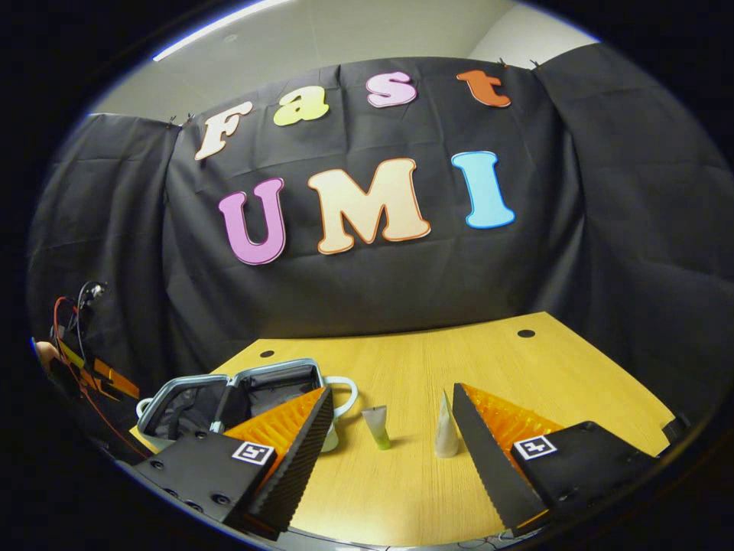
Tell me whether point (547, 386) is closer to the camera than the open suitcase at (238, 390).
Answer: yes
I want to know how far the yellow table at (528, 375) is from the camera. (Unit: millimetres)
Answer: 439 millimetres
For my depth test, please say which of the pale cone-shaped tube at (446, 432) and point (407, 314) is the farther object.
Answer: point (407, 314)
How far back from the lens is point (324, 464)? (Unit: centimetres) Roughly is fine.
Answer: 30 centimetres
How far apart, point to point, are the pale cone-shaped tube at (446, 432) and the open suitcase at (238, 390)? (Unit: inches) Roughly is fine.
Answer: 19 inches
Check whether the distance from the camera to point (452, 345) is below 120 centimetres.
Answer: yes
